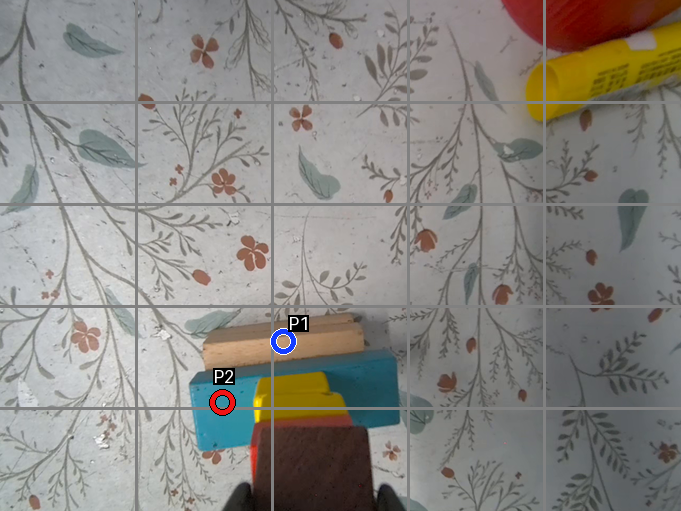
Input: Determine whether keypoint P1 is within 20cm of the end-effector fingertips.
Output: Yes
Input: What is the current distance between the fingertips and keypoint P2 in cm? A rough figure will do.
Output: 7cm
